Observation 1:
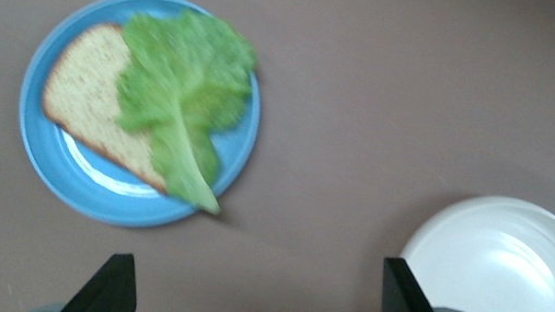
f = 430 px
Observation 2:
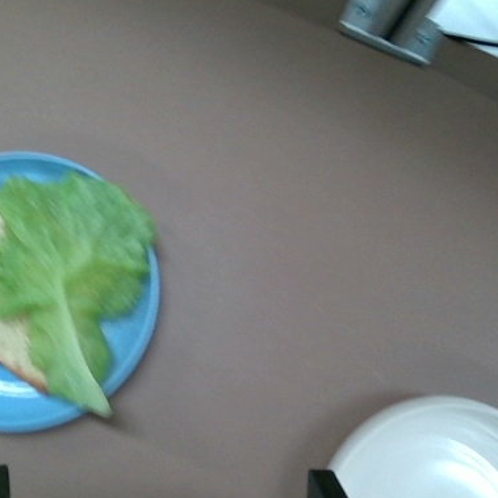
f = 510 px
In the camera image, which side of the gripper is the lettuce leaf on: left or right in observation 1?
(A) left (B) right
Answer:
A
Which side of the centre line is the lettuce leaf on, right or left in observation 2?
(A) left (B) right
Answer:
A
